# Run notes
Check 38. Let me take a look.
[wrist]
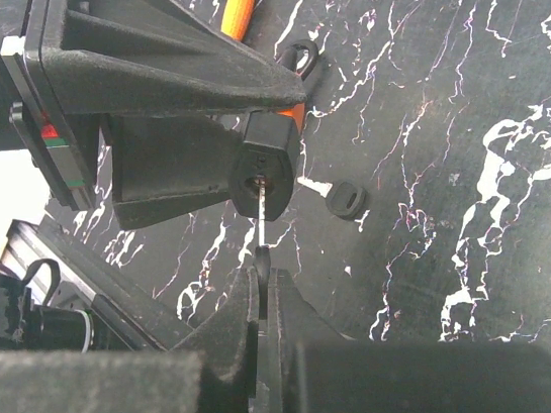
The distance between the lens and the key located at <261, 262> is 14.3 centimeters.
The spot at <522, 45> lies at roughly 26.7 centimeters from the camera.
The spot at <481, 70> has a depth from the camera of 27.8 centimeters.
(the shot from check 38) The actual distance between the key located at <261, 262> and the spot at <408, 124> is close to 19.5 centimeters.
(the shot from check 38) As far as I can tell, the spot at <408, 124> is 29.7 centimeters from the camera.
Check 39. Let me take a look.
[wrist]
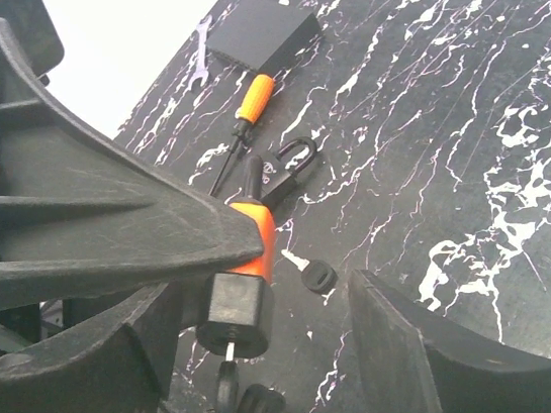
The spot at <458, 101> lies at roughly 39.6 centimeters from the camera.
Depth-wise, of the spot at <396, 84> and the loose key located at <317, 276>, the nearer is the loose key located at <317, 276>.
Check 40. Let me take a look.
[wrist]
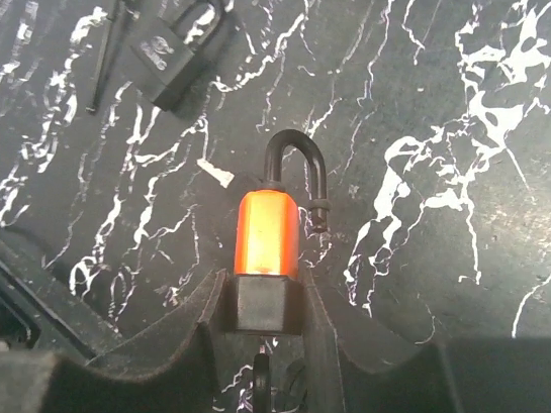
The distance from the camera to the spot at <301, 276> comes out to 13.3 centimeters.
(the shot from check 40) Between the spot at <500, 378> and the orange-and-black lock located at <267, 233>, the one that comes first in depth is the spot at <500, 378>.
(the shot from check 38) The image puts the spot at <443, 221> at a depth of 26.0 centimeters.
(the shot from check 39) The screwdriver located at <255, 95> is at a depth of 52.2 centimeters.
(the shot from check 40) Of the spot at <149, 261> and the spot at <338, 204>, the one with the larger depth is the spot at <149, 261>.
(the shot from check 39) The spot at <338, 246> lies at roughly 38.1 centimeters from the camera.
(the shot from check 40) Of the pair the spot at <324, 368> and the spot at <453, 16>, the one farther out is the spot at <453, 16>.
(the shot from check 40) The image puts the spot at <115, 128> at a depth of 36.3 centimeters.
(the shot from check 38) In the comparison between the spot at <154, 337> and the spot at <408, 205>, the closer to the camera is the spot at <408, 205>.
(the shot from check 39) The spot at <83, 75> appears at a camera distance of 70.7 centimeters.
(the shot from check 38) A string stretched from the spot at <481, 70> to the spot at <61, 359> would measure 30.1 centimeters.
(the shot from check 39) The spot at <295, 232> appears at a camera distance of 41.5 centimeters.
